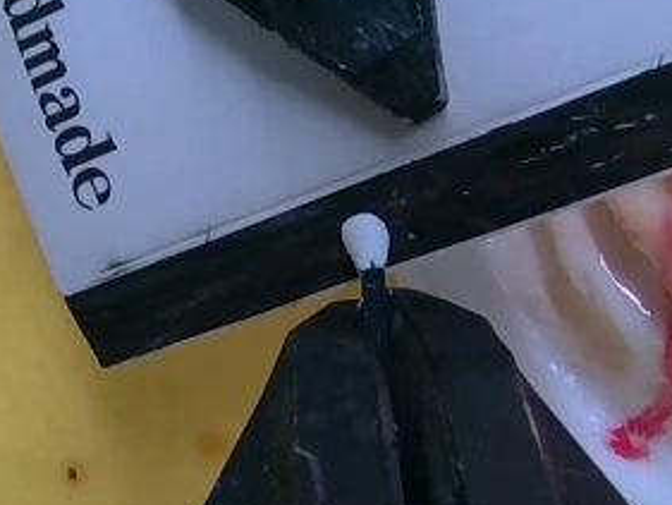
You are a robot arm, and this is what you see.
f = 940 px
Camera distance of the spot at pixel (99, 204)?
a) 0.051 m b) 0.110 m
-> b) 0.110 m
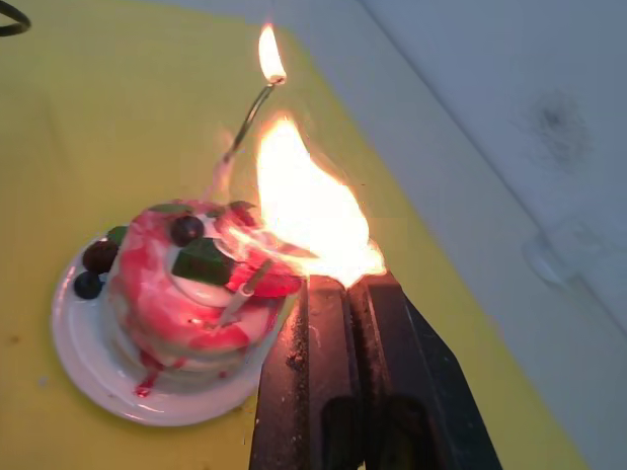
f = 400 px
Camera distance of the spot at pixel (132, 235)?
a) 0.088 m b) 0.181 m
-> b) 0.181 m
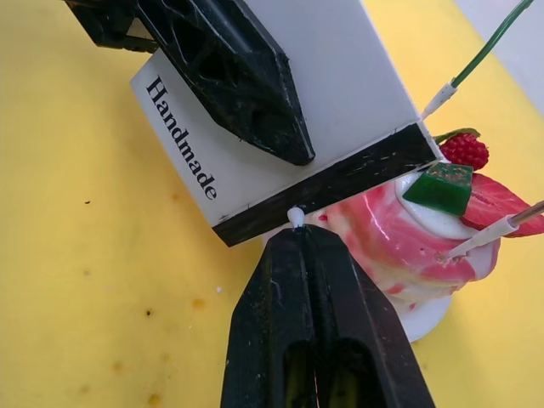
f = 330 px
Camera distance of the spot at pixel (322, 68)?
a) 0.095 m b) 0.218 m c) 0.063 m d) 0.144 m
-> a) 0.095 m
